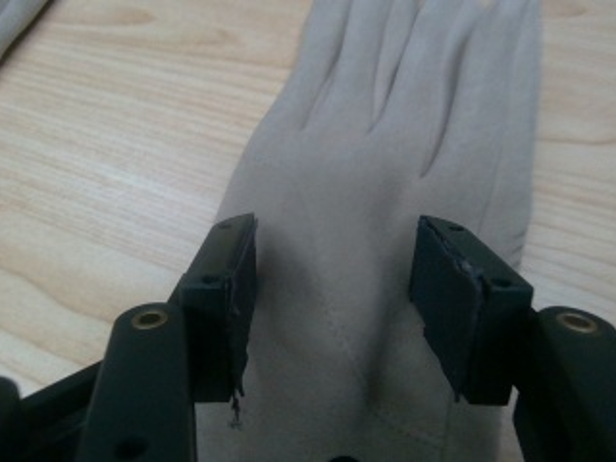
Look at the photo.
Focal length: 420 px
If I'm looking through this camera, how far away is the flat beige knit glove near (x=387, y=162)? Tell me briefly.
12.8cm.
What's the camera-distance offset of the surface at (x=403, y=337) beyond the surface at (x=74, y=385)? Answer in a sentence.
It's 4.1cm farther away.
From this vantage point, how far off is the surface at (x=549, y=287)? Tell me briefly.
About 11.8cm.
